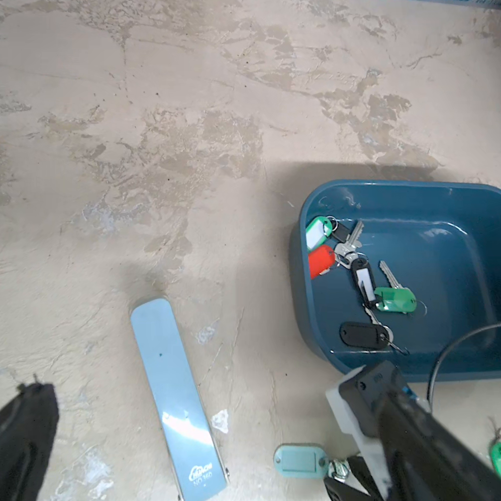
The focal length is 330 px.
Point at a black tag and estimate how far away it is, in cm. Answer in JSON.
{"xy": [361, 336], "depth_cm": 33.1}
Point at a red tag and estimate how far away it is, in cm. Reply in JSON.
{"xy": [321, 260], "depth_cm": 34.8}
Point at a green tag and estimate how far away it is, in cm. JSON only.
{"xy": [394, 298], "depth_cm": 34.6}
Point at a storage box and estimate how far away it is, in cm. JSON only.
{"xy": [476, 257], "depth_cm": 37.6}
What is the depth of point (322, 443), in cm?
30.0
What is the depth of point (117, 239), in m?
0.34
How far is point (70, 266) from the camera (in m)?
0.33
